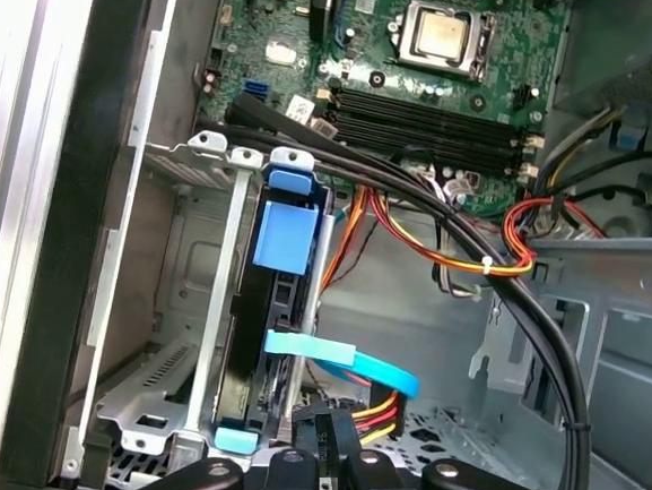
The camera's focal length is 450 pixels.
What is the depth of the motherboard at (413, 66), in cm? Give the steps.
Real size ≈ 24.7 cm
Endpoints: (219, 19), (549, 99)
Size in pixels = √((549 − 219)² + (99 − 19)²) = 340 px
Depth = focal length × real size ÷ size in pixels = 450 × 24.7 ÷ 340 = 32.7 cm
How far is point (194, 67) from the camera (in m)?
0.294
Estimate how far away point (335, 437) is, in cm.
12.9
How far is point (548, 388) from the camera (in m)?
0.281
